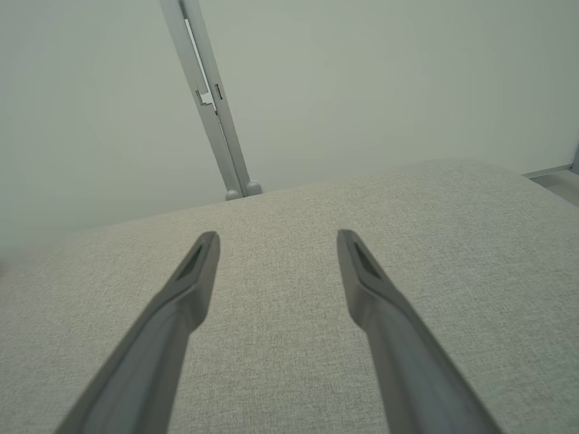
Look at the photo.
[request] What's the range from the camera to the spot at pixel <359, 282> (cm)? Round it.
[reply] 8 cm.
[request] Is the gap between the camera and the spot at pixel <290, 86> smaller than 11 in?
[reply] No.
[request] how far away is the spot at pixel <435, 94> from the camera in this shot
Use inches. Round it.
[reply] 28 in.
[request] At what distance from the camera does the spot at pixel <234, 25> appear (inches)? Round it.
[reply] 24 in.
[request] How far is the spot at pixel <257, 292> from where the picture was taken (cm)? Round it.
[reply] 28 cm.
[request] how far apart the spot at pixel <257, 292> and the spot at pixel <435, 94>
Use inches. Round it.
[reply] 27 in.
